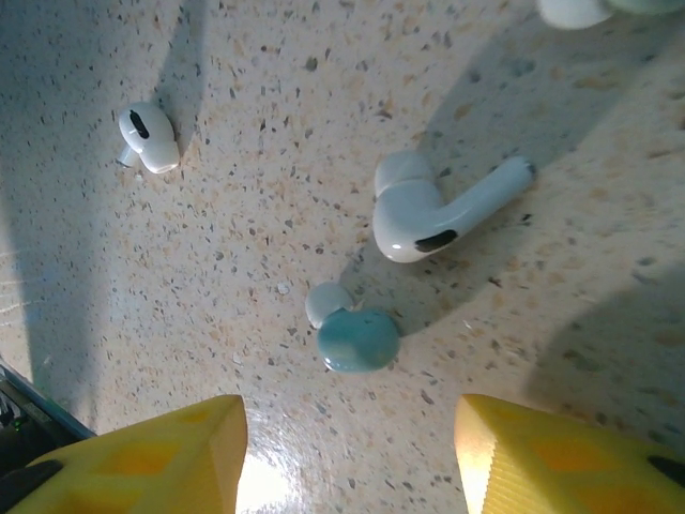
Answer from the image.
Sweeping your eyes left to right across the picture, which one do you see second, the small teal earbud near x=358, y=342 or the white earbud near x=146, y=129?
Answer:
the small teal earbud
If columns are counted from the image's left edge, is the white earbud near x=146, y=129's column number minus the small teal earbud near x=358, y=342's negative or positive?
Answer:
negative
